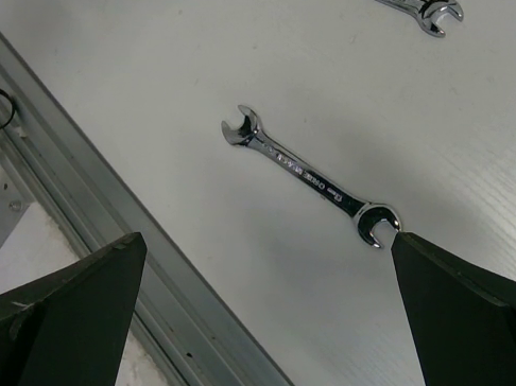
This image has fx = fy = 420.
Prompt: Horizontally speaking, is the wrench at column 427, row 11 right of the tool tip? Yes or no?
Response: Yes.

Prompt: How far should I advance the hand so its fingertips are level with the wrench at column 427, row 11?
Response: Approximately 18.5 cm.

